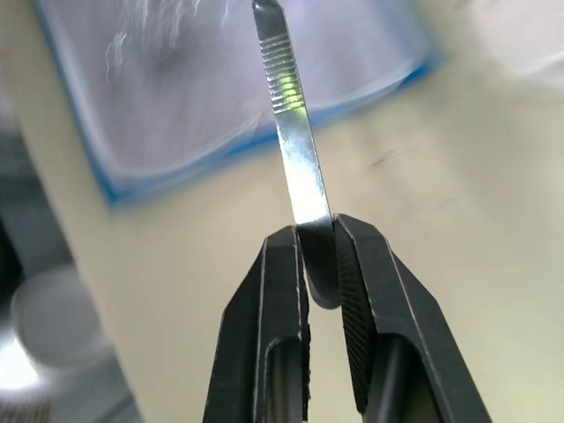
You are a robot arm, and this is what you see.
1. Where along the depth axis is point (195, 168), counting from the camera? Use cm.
Around 18 cm.
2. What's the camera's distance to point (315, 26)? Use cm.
I'd say 20 cm.
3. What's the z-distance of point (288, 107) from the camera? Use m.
Roughly 0.10 m.
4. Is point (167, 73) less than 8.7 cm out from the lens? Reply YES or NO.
NO
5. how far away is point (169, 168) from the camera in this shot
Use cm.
That's 18 cm.
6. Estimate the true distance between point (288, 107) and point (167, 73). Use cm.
My estimate is 12 cm.
